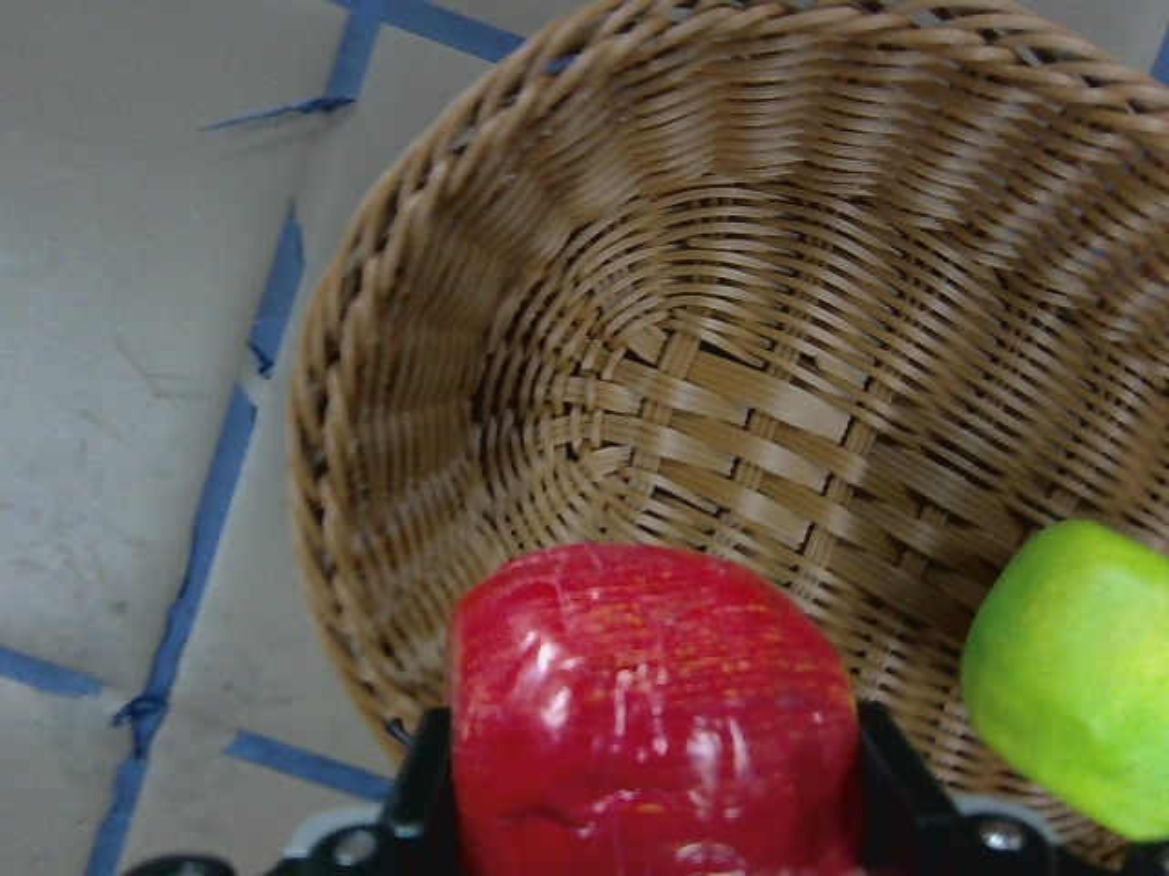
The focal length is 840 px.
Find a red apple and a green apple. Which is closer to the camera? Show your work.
Red apple: at (649, 712), depth: about 13.2 cm
Green apple: at (1076, 676), depth: about 21.3 cm
Compare the depths: 13.2 < 21.3
Answer: red apple
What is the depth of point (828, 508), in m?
0.265
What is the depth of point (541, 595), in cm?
14.6
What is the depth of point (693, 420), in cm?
26.1
